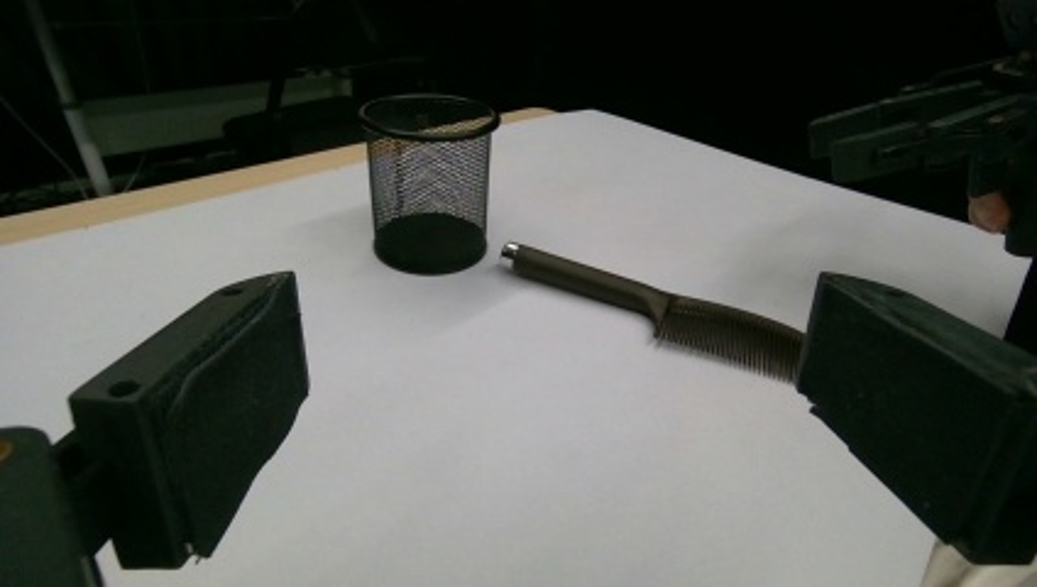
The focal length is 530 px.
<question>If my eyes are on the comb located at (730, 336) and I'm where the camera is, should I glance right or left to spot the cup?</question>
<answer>left</answer>
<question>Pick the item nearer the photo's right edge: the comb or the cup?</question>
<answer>the comb</answer>
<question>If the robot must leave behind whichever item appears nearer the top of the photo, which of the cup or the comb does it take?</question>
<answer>the comb</answer>
